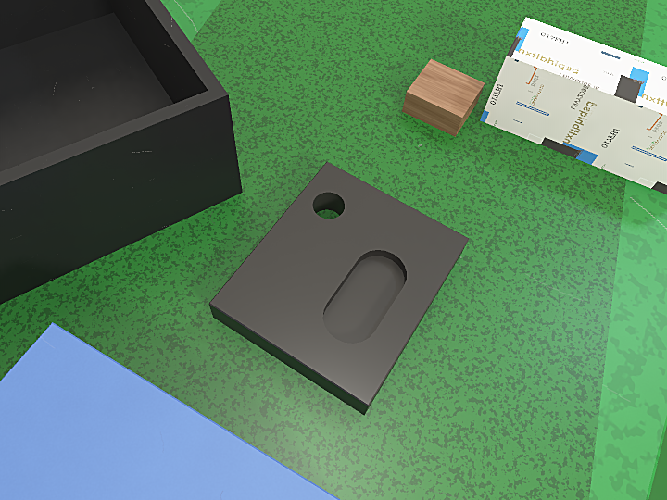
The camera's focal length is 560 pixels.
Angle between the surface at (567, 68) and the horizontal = 0 degrees
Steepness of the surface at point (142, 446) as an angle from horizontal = 0 degrees
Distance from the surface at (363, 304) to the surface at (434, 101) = 5.2 inches
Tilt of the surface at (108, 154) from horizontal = 90 degrees
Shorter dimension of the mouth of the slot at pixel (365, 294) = 1.0 inches
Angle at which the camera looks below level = 60 degrees
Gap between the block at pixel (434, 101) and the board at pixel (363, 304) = 2.7 inches
